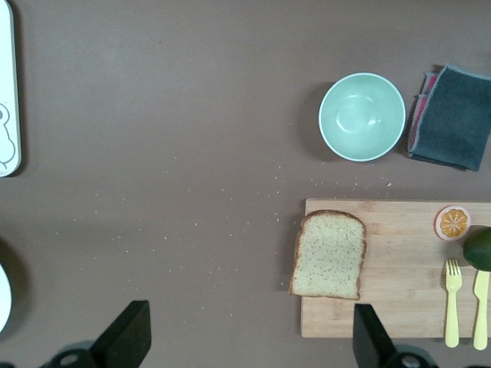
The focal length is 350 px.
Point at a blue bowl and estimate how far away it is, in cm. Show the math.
Pixel: (361, 110)
Opposite edges: (362, 73), (362, 161)
Apparent size = 161 - 73 = 88 px
Actual size: about 12.0 cm
Distance from the camera = focal length * actual size / apparent size = 350 * 12.0 / 88 = 47.7 cm
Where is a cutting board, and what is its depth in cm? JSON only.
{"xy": [403, 266], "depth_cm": 56.0}
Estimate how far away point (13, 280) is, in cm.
56.9
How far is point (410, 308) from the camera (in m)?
0.57
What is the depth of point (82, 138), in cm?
52.6
